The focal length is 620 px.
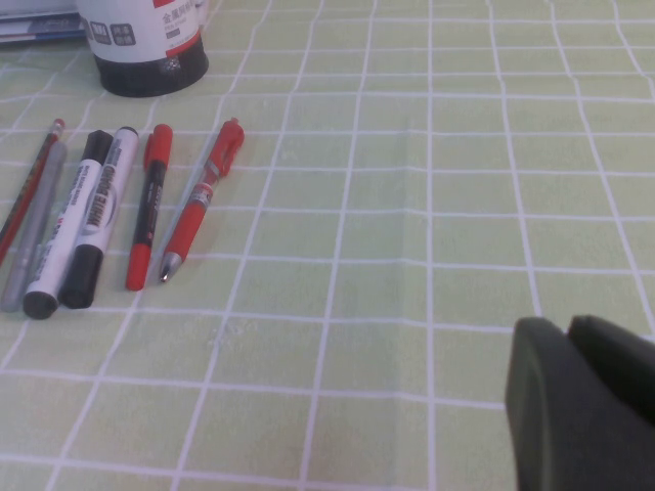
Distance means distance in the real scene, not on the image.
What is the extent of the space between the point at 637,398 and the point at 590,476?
0.097ft

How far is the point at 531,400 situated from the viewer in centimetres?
10.5

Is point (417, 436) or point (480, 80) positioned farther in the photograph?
point (480, 80)

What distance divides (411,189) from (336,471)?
174 millimetres

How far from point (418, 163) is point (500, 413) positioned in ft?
0.56

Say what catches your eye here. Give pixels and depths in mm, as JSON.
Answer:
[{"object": "tablecloth", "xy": [430, 256], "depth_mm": 311}, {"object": "loose pens", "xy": [155, 204], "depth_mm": 346}]

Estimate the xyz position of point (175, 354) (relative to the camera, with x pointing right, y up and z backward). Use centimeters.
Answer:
(-6.4, -4.6, -27.7)

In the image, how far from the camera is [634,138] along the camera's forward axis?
1.224 ft

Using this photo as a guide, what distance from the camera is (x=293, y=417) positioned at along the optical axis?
249 mm

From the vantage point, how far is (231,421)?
0.25 m

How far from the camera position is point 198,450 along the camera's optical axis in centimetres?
24.2

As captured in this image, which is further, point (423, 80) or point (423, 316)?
point (423, 80)

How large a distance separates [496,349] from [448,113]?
195 millimetres

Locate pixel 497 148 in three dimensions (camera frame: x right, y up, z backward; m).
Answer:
(0.108, 0.063, -0.375)

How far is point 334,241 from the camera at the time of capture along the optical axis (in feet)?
1.06

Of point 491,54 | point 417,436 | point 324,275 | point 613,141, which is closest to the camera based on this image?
point 417,436

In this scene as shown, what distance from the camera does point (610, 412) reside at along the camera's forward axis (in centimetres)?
8.0

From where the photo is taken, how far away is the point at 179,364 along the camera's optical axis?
27.3cm
